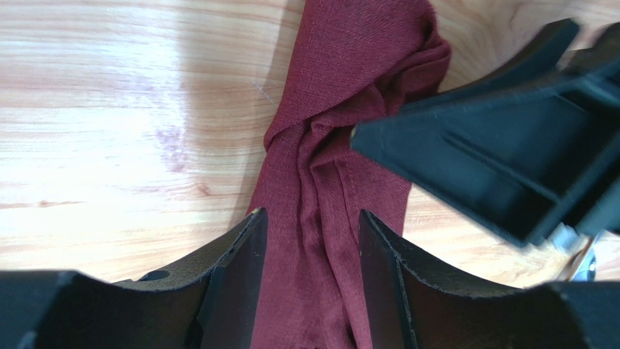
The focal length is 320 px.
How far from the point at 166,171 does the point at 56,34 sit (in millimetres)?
73

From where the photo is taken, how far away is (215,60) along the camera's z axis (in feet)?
0.490

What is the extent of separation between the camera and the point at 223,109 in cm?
16.0

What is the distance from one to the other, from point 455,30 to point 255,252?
0.161m

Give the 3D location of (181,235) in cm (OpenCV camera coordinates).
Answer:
(-7.9, 3.4, 18.5)

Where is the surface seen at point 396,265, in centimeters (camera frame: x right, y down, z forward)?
(2.2, 2.4, 8.5)

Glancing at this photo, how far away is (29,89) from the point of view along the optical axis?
0.134 m

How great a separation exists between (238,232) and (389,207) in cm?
12.5

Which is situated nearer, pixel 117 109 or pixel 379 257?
pixel 379 257

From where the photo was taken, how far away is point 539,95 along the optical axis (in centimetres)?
11.2

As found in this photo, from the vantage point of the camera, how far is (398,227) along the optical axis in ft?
0.731

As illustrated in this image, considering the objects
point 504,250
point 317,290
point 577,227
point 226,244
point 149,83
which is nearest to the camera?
point 226,244

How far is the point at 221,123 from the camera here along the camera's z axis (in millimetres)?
163

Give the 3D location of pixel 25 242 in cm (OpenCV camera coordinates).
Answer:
(-15.0, 3.4, 16.2)

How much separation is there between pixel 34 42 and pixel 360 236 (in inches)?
6.32

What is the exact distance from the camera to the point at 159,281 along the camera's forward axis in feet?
0.215

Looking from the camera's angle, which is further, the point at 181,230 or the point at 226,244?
the point at 181,230

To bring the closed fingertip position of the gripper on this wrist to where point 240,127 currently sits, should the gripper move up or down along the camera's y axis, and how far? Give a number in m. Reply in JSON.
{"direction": "up", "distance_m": 0.045}

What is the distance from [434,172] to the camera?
0.131m

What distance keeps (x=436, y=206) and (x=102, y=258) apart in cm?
22.0

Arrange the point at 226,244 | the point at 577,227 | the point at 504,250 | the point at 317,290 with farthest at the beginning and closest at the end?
the point at 504,250
the point at 317,290
the point at 577,227
the point at 226,244

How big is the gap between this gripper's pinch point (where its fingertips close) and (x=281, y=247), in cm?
5.9

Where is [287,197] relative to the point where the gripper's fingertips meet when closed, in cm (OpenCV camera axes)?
(-1.5, -0.7, 3.6)

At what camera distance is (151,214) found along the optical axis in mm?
174

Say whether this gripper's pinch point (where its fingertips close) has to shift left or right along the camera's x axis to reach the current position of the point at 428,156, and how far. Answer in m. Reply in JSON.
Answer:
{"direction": "right", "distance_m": 0.048}

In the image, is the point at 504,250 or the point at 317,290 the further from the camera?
the point at 504,250

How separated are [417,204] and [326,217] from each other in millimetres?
74
